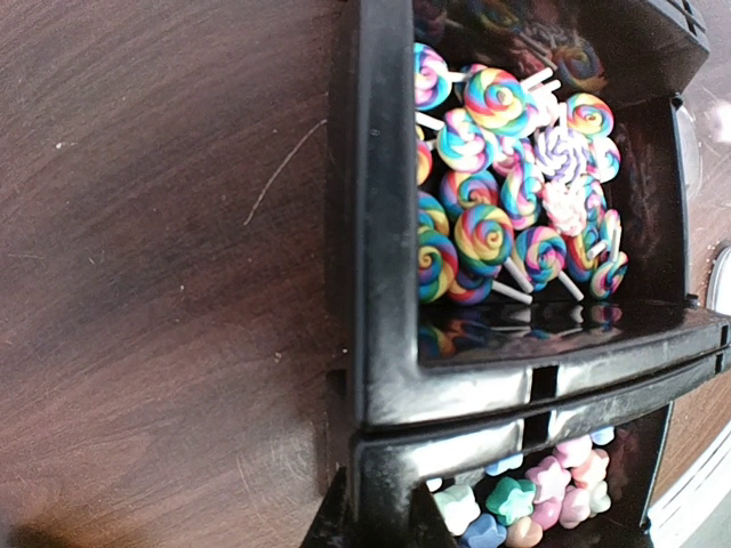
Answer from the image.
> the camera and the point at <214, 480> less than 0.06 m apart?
no
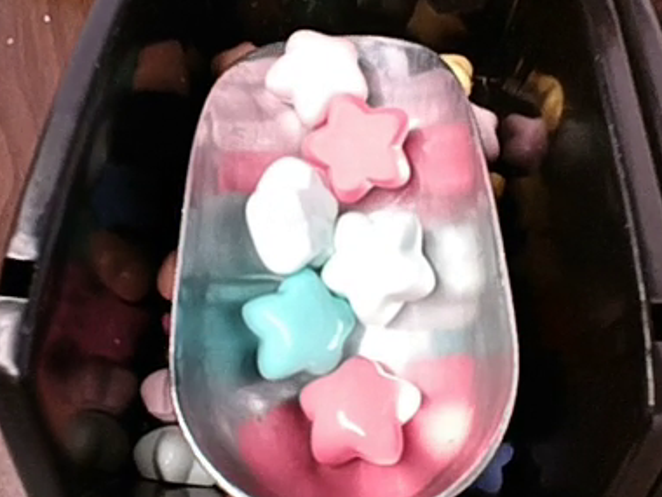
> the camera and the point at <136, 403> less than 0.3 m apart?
yes
